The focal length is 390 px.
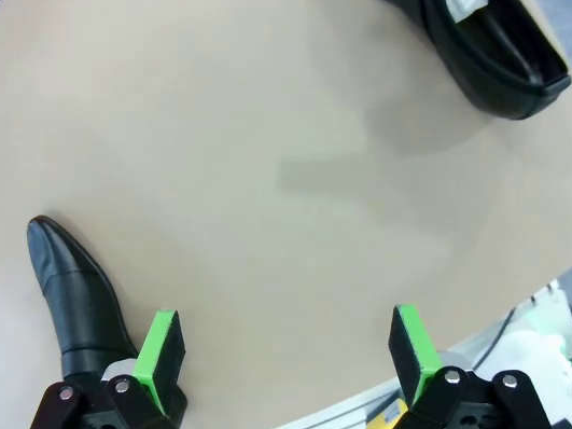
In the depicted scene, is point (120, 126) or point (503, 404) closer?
point (503, 404)

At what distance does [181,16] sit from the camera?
30.4 centimetres

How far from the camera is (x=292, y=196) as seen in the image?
1.093ft

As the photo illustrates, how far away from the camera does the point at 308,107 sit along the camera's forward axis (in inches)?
12.31

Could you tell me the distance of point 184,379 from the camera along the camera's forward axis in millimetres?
399

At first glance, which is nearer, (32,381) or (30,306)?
(30,306)

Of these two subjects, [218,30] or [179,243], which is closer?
[218,30]

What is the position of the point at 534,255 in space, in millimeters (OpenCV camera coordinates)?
(237, 41, 319)

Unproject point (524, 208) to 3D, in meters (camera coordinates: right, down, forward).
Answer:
(0.216, -0.004, 0.310)

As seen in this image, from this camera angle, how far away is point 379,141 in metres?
0.31

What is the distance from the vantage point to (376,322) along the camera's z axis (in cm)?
35.3

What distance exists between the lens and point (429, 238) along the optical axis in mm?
327

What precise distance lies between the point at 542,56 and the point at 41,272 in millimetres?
479

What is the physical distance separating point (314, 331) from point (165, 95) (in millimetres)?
258

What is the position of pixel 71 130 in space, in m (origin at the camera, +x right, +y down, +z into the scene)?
(-0.213, -0.082, 0.343)

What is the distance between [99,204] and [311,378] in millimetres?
277

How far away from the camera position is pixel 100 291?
35.3cm

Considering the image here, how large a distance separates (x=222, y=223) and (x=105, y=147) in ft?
0.45

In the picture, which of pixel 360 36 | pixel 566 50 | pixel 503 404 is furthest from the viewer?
pixel 566 50

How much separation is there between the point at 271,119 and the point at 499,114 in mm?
182

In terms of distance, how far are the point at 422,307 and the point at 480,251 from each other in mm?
75

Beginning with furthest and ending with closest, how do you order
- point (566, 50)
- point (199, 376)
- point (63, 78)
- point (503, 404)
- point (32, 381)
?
point (566, 50), point (32, 381), point (199, 376), point (63, 78), point (503, 404)

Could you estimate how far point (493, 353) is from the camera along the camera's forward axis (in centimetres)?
45.7
